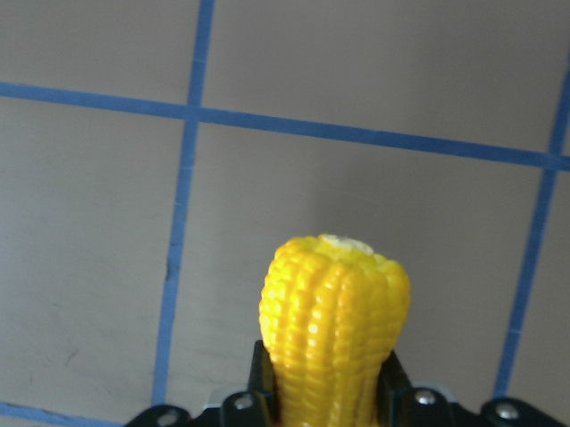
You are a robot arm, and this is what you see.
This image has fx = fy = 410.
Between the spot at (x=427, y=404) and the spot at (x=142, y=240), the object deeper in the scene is the spot at (x=142, y=240).
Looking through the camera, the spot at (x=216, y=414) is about 11.0 cm away.
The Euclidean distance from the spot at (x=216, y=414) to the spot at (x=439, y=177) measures 21.3 cm.
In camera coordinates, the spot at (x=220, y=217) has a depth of 28.3 cm.
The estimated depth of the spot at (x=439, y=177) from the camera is 26.9 cm.
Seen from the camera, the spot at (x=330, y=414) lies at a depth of 13.0 cm.
